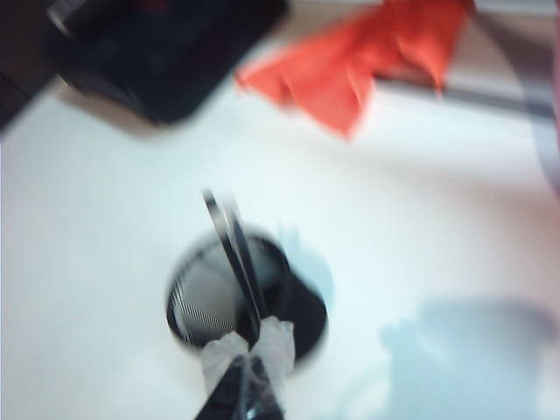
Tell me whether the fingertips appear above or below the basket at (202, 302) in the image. below
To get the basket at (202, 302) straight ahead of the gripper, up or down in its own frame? down
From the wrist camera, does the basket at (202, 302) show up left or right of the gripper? left
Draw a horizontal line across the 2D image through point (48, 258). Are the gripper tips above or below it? below
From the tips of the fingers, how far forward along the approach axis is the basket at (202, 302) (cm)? 13.6 centimeters
